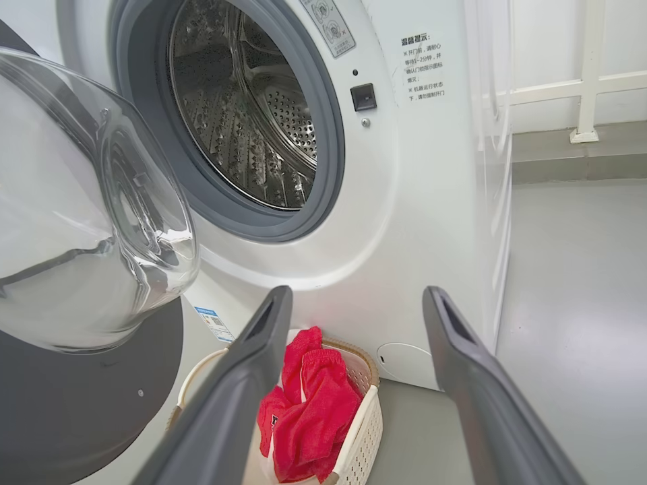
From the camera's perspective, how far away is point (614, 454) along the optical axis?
383 millimetres

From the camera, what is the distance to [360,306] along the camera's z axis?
0.466 m

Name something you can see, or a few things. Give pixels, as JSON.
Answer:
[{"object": "steel drum", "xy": [240, 115]}]

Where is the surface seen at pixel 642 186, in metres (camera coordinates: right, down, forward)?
(0.850, -0.149, 0.799)

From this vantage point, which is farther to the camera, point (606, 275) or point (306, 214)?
point (606, 275)

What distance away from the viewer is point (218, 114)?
0.629 meters

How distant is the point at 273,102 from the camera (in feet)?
2.348

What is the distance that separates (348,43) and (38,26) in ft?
1.415

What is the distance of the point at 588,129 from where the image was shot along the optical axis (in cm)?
91.5

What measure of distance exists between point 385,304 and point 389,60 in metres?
0.293

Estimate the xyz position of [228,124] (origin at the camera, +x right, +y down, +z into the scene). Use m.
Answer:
(-0.184, -0.227, 0.647)

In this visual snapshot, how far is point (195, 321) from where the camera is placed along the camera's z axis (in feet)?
3.071

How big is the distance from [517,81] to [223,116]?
3.006ft

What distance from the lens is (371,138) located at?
332 mm

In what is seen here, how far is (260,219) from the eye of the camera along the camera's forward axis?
52.4 cm

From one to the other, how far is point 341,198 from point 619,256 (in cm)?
66.3

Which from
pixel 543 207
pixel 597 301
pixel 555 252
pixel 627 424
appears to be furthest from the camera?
pixel 543 207

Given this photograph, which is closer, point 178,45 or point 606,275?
point 178,45
